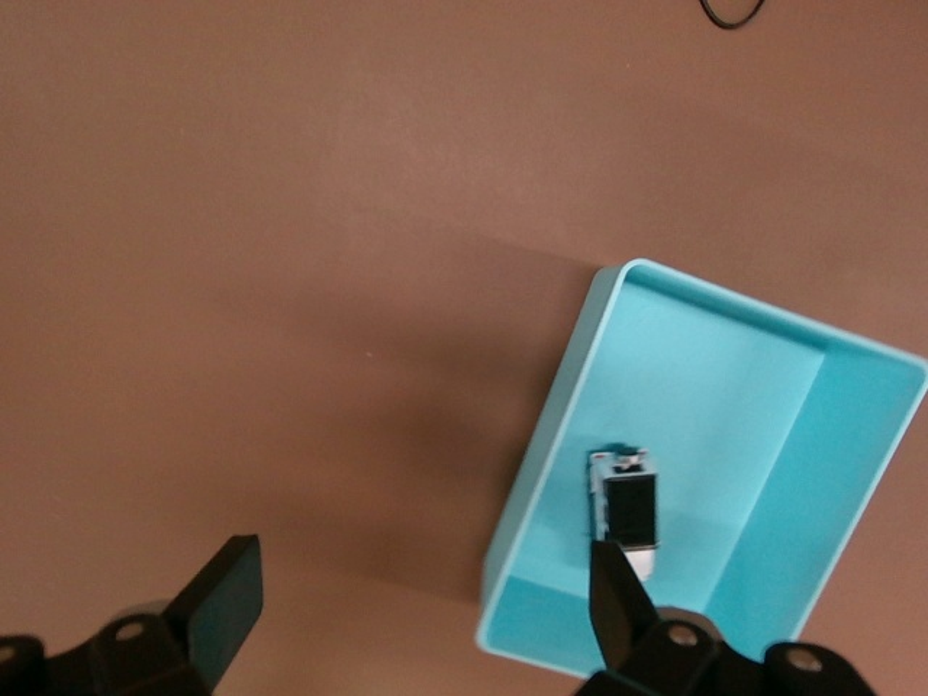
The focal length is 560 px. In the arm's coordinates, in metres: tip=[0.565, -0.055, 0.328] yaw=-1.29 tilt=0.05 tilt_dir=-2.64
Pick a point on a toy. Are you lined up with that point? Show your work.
Toy: at (628, 500)
Going straight down, the gripper lands at: (446, 355)
Gap right in the picture ≈ 0.148 m
Gap up in the picture ≈ -0.116 m
Picture right, in the arm's axes = (cos(yaw), sin(yaw)) = (cos(-1.29), sin(-1.29)) = (0.277, -0.961)
Picture up, in the arm's axes = (-sin(yaw), cos(yaw)) = (0.961, 0.277)
Move = gap right × picture right + gap up × picture up = 0.148 × (0.277, -0.961) + (-0.116) × (0.961, 0.277) = (-0.070, -0.174) m
Target = tip + move = (0.565, -0.055) + (-0.070, -0.174) = (0.495, -0.229) m
Distance to move = √((-0.070)² + (-0.174)²) = 0.188 m
Lined up (within 0.02 m)? 0.188 ≥ 0.02, so no
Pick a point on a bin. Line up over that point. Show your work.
Bin: at (682, 348)
Going straight down, the gripper lands at: (446, 355)
Gap right in the picture ≈ 0.205 m
Gap up in the picture ≈ 0.002 m
Picture right, in the arm's axes = (cos(yaw), sin(yaw)) = (cos(-1.29), sin(-1.29)) = (0.277, -0.961)
Picture up, in the arm's axes = (-sin(yaw), cos(yaw)) = (0.961, 0.277)
Move = gap right × picture right + gap up × picture up = 0.205 × (0.277, -0.961) + 0.002 × (0.961, 0.277) = (0.059, -0.196) m
Target = tip + move = (0.565, -0.055) + (0.059, -0.196) = (0.624, -0.251) m
Distance to move = √(0.059² + (-0.196)²) = 0.205 m
Lined up before moving (within 0.02 m)? 0.205 ≥ 0.02, so no
